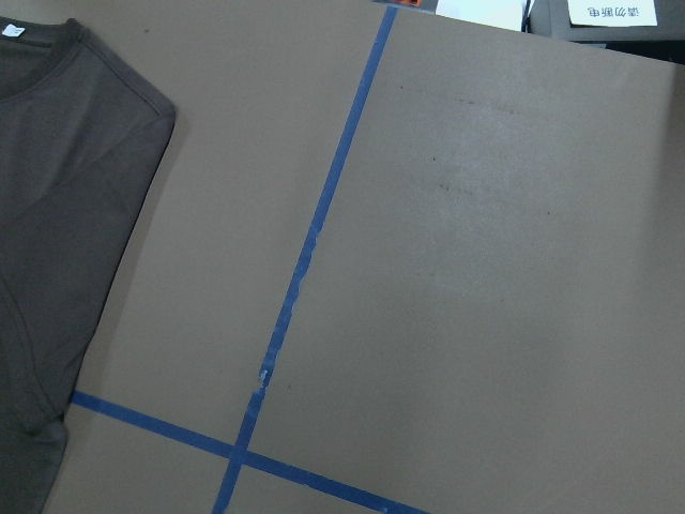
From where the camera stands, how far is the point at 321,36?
450 millimetres

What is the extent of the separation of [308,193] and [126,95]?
19.5cm

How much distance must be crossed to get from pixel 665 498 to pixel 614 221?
20.0 centimetres

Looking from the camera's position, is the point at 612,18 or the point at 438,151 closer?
the point at 438,151

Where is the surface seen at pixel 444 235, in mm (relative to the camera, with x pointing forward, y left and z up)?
(395, -80, 16)

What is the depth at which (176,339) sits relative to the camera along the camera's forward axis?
0.390 m

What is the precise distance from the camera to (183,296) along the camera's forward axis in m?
0.399

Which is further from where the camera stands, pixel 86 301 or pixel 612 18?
pixel 612 18

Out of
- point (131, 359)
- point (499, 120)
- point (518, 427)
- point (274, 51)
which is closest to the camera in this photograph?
point (518, 427)

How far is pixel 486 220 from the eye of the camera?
396 millimetres

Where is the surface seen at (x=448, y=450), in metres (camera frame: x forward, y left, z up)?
(0.355, -0.075, -0.140)

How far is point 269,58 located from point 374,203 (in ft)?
0.558

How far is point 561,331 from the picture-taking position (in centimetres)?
37.0

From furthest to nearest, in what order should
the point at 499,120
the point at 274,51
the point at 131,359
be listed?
the point at 274,51 > the point at 499,120 > the point at 131,359

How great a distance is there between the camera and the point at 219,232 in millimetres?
410

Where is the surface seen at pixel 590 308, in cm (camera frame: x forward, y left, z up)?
(37.3, -18.6, -4.0)

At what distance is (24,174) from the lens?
0.438 meters

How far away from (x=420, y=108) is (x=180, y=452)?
0.335 m

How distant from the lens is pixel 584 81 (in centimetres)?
41.9

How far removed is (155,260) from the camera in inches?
16.07

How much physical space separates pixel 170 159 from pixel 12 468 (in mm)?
273

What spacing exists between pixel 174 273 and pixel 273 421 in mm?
143
